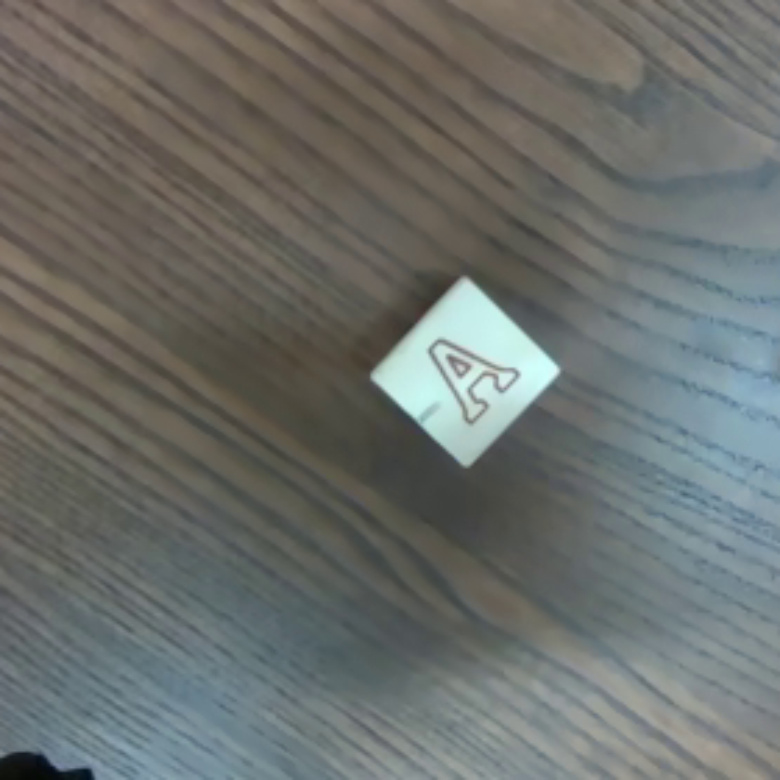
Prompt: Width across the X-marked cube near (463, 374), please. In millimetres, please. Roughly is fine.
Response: 30

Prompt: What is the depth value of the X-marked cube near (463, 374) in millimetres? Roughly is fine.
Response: 193

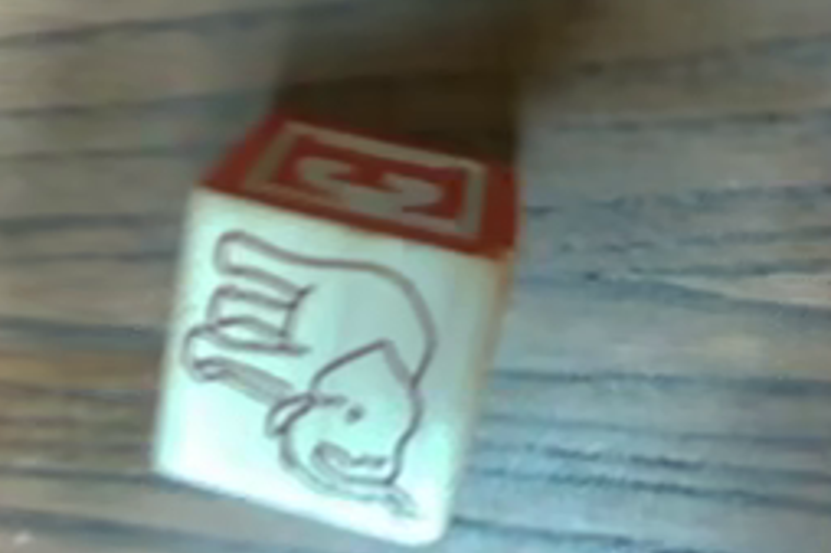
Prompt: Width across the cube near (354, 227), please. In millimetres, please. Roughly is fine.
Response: 29

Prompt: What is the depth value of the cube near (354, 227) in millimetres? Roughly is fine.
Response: 95

